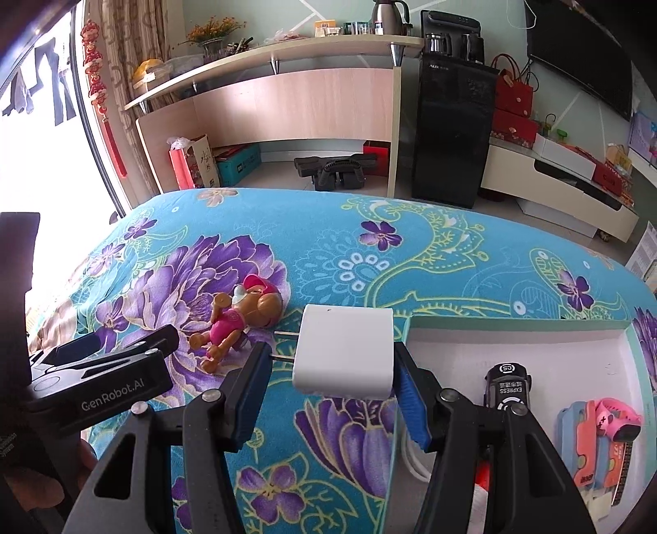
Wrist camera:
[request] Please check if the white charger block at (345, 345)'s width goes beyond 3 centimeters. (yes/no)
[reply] Yes.
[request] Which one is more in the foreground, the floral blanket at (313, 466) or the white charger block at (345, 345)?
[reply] The white charger block.
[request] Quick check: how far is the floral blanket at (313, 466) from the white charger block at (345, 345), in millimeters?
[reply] Approximately 90 millimeters.
